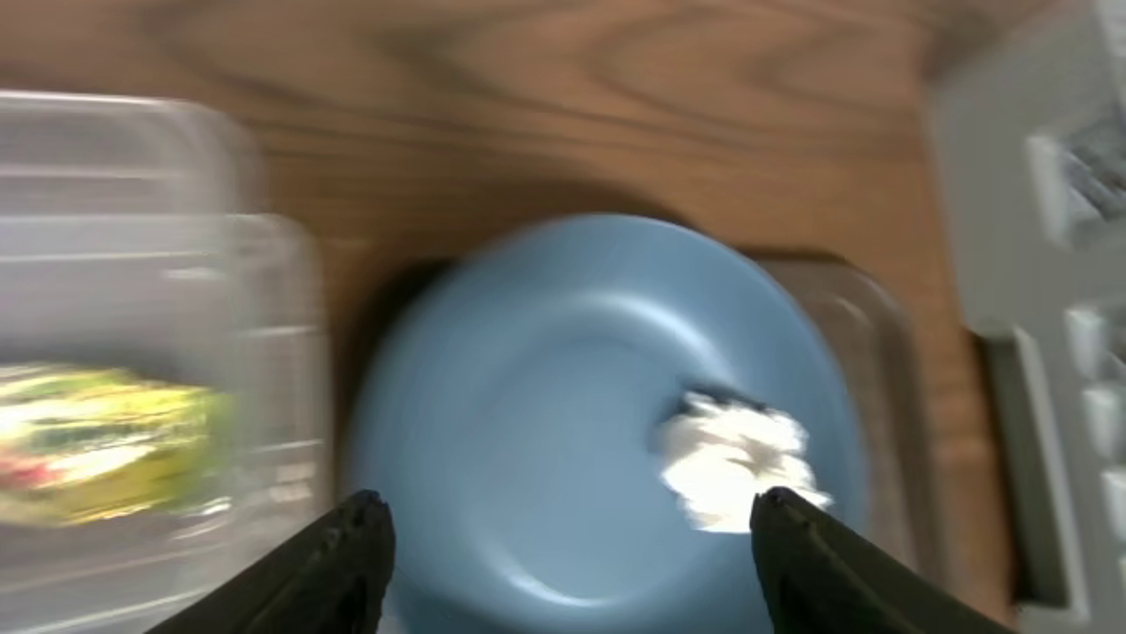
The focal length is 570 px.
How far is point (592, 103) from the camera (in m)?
0.295
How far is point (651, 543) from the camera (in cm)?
25.9
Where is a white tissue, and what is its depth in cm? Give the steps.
Position in the image: (732, 441)
Opposite edges: (663, 480), (805, 434)
Apparent size = √((805 - 663)² + (480 - 434)²) = 149 px
Actual size ≈ 6.8 cm
Depth = focal length × actual size / apparent size = 570 × 6.8 / 149 = 26.0 cm
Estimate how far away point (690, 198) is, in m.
0.302
